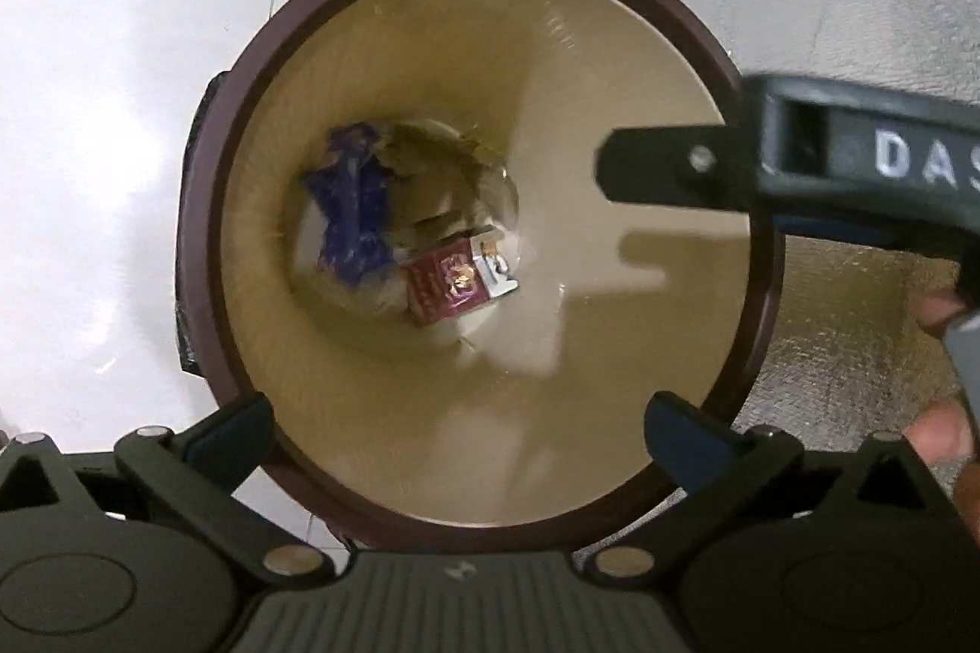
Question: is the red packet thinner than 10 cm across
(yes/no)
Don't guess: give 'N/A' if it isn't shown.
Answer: Yes

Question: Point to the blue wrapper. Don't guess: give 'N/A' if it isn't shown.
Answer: (352, 214)

